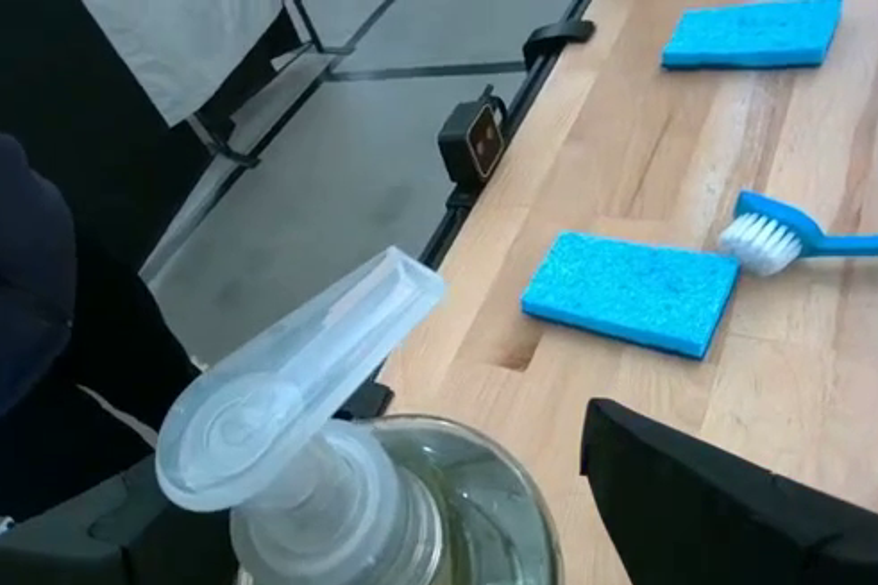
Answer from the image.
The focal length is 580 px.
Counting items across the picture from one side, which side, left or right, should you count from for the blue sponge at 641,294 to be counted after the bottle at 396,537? left
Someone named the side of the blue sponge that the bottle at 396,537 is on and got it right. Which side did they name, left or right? left
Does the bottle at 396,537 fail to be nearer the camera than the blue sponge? no
